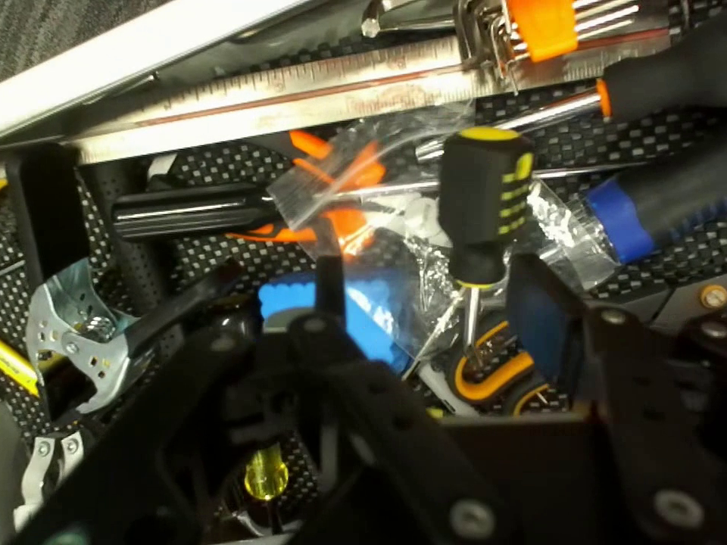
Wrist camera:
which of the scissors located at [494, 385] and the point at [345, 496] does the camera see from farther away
the scissors located at [494, 385]
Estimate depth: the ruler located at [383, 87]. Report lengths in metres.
0.225 m
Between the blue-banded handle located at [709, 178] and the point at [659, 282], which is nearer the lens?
the blue-banded handle located at [709, 178]
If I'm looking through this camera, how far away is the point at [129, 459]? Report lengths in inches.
3.4 in
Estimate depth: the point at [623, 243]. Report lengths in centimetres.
19.6 cm
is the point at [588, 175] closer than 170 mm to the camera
nope
